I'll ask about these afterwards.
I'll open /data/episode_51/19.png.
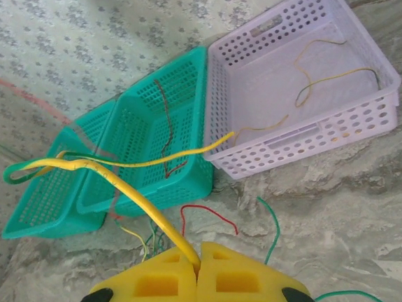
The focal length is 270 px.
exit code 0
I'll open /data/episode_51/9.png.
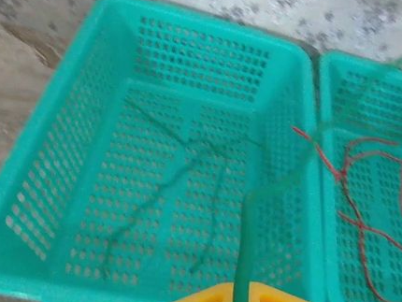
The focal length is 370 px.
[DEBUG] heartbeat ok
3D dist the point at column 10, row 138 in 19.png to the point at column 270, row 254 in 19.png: 898 mm
